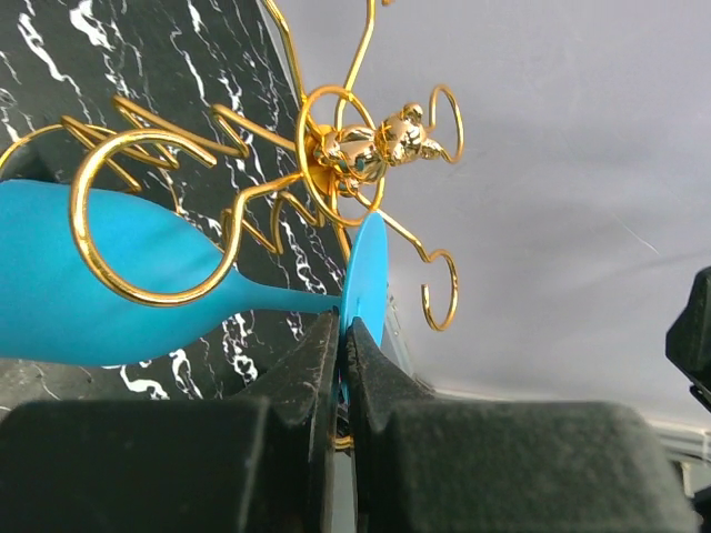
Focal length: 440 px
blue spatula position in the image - [67, 305]
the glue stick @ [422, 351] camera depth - Not visible.
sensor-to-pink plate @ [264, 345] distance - Not found.
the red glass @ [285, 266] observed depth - Not in this picture.
